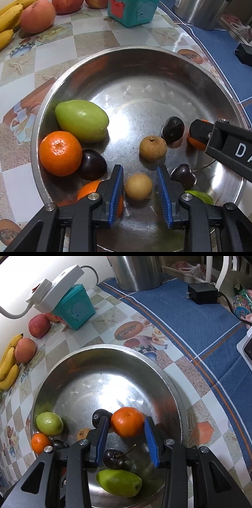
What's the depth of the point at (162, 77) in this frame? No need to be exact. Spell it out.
seven inches
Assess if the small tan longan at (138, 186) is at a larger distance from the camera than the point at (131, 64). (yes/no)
no
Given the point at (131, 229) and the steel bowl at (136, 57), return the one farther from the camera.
the steel bowl at (136, 57)
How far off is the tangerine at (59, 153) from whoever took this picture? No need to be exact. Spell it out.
four inches
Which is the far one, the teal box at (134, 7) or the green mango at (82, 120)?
the teal box
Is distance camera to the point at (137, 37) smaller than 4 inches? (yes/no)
no
